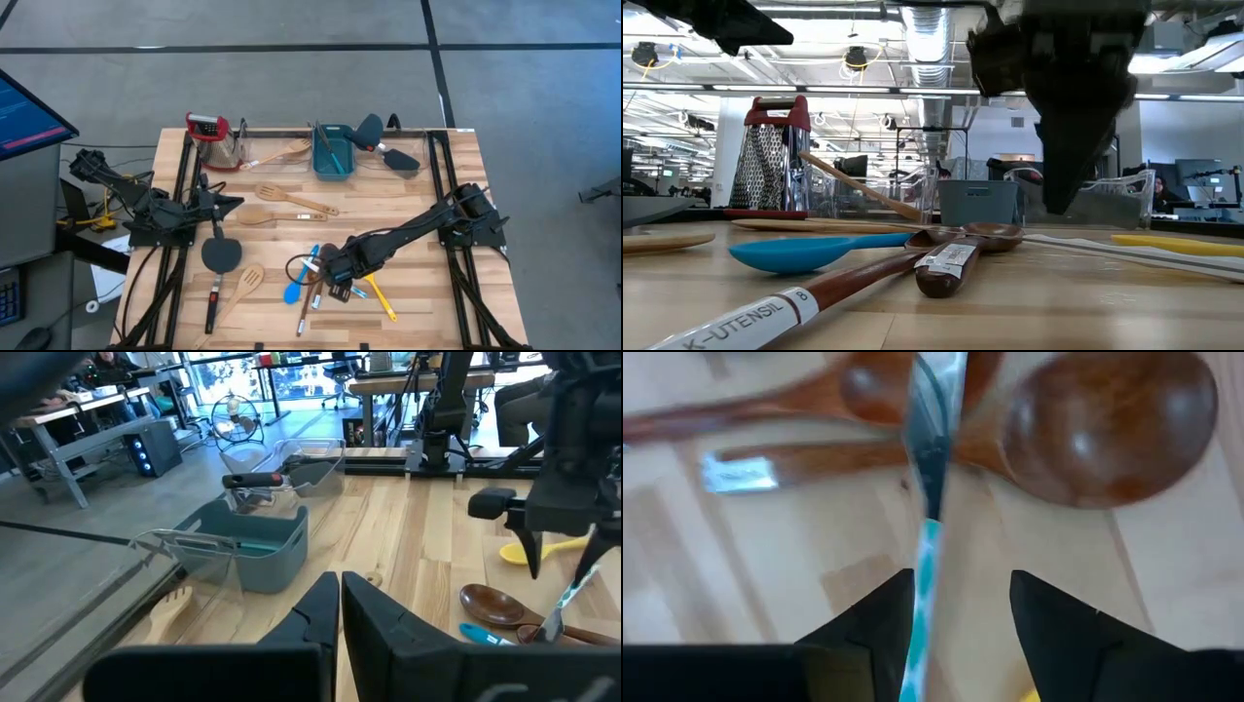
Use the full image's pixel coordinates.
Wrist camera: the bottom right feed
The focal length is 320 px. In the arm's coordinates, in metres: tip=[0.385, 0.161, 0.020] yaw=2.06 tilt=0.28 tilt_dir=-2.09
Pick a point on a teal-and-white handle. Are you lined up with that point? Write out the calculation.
Teal-and-white handle: pixel (925, 560)
Spot straight below the gripper: (968, 562)
Error right in the picture ≈ -0.017 m
Error up in the picture ≈ 0.004 m
Picture right, in the arm's axes = (cos(yaw), sin(yaw)) = (cos(2.06), sin(2.06)) = (-0.470, 0.883)
Picture up, in the arm's axes = (-sin(yaw), cos(yaw)) = (-0.883, -0.470)
Move = error right × picture right + error up × picture up = -0.017 × (-0.470, 0.883) + 0.004 × (-0.883, -0.470) = (0.004, -0.017) m
New position = tip + move = (0.385, 0.161) + (0.004, -0.017) = (0.389, 0.144) m
Length of the move = √(0.004² + (-0.017)²) = 0.017 m
Lined up (within 0.02 m)? 0.017 < 0.02, so yes
